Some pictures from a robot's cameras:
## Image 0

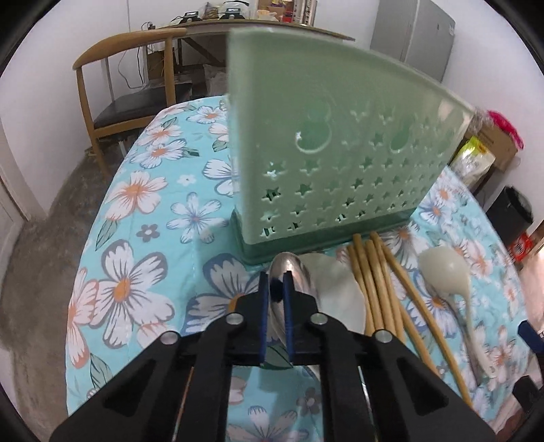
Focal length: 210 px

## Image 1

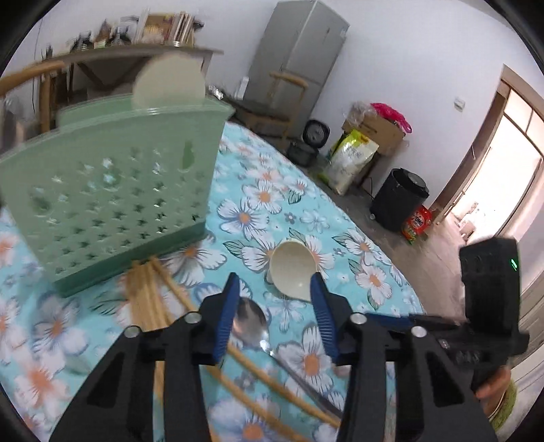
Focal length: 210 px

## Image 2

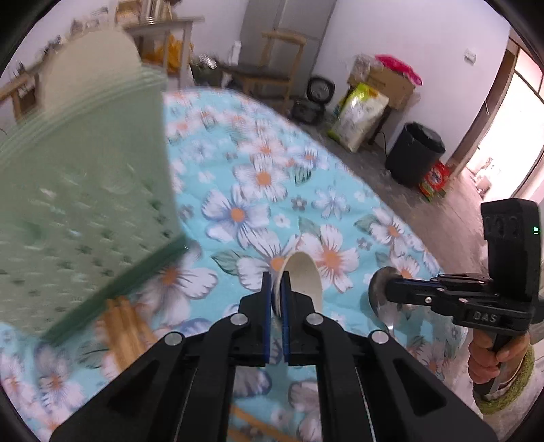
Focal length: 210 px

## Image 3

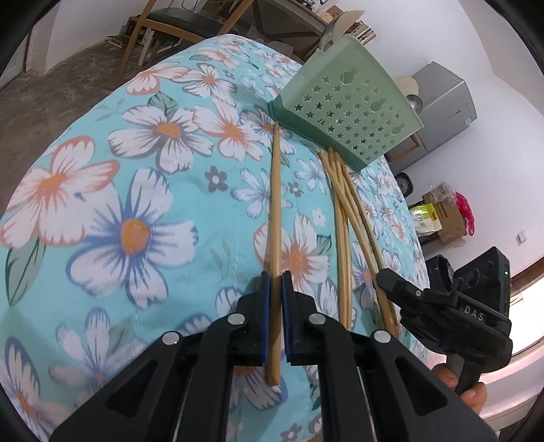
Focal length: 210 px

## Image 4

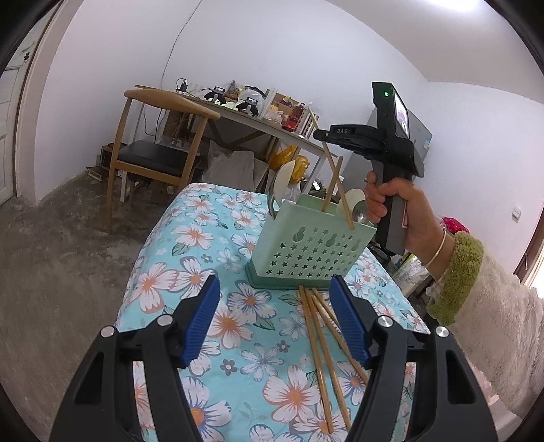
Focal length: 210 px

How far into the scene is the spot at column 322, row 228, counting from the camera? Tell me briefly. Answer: The spot at column 322, row 228 sits about 28.8 cm away.
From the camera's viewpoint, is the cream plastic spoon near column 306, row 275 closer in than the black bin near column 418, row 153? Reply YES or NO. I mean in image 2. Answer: YES
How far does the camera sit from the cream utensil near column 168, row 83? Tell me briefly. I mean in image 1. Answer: 12.1 cm, roughly.
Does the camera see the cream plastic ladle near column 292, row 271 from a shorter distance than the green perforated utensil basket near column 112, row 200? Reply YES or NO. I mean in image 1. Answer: NO
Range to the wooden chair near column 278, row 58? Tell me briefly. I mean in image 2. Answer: I'd estimate 140.7 cm.
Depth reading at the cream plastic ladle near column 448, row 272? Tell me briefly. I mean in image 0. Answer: Looks like 13.1 cm.
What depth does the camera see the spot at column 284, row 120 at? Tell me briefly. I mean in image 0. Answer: Roughly 7.8 cm from the viewpoint.
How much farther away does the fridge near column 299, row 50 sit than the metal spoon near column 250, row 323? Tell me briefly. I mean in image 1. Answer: Around 123.6 cm deeper.
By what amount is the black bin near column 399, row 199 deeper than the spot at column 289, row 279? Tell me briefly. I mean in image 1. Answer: By about 117.0 cm.
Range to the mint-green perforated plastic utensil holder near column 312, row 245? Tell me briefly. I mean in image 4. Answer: It's roughly 30.0 cm from the lens.
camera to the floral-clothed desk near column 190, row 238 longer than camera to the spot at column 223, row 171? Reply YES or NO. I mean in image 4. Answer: NO
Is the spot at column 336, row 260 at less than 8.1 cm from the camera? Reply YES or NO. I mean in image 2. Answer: NO
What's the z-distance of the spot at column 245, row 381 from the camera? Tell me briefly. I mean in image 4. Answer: Depth: 16.9 cm.
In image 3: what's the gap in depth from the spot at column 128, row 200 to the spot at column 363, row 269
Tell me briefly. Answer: That's about 10.9 cm.
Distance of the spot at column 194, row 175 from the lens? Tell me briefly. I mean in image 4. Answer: About 132.7 cm.
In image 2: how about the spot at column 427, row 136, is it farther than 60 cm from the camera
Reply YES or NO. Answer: YES
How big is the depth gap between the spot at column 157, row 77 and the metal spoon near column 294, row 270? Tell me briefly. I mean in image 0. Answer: Depth difference is 96.8 cm.
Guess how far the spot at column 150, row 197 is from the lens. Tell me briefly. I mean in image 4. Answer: 128.8 cm, roughly.
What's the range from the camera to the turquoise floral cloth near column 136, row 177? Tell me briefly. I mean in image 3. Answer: Maybe 9.2 cm.
